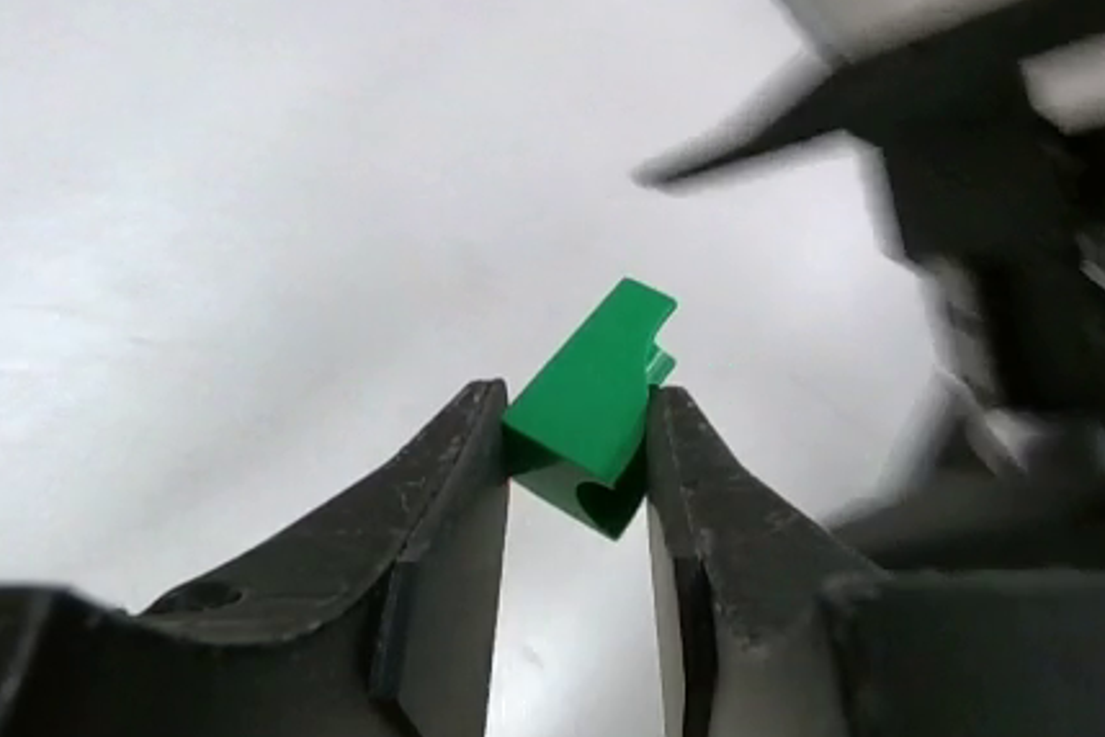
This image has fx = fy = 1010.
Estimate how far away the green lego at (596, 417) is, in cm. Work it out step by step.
Real span ~ 3.5 cm
Opposite edges: (547, 502), (668, 297)
Apparent span = sqrt((668 - 547)**2 + (502 - 297)**2) = 238 px
Distance from the camera = focal length * real span / apparent span = 1010 * 3.5 / 238 = 14.9 cm
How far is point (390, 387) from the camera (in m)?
0.41
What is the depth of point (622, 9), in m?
0.59
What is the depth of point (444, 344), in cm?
43.6
